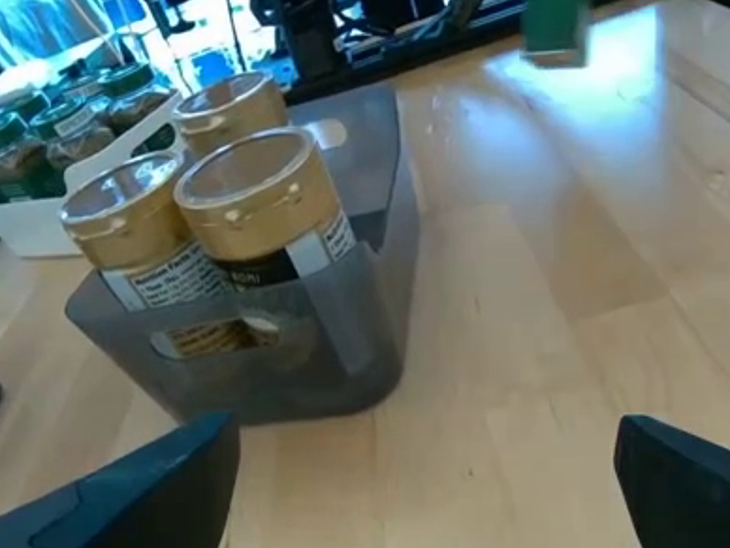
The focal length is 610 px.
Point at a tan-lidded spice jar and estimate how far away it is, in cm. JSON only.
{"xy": [238, 110], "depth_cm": 29.8}
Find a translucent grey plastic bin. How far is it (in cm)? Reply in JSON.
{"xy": [320, 375], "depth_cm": 26.1}
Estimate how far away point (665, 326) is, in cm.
25.7
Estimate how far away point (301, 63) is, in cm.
62.2
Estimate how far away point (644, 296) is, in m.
0.274
